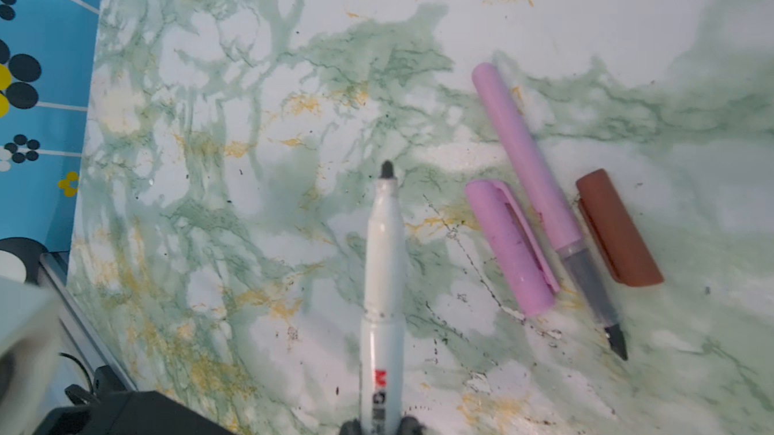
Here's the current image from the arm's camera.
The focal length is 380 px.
Query: Hit the brown cap at pixel 627,255 from its left side, as seen in the image: would it move toward the picture's middle?
Result: no
Query: Picture a shutter sliding up over the image from the bottom. Which gets covered first: the pink pen at pixel 542,191 or the white pen at pixel 384,265?
Result: the white pen
Query: To give the pink cap at pixel 519,255 more sideways clearance from the white pen at pixel 384,265, which way should the pink cap at pixel 519,255 be slid in the image, left or right?
Result: right
Query: A pointer held at the white pen at pixel 384,265 should indicate the pink pen at pixel 542,191. Which way in the image does it aim horizontally, left or right?
Result: right
